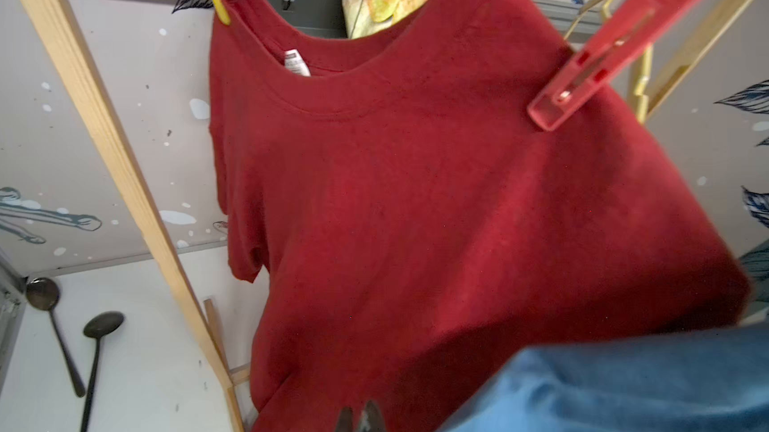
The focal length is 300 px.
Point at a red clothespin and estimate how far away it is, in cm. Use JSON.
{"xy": [654, 6], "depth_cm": 7.3}
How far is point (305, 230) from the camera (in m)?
0.218
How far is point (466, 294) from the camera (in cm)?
14.2
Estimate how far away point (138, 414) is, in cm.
40.0
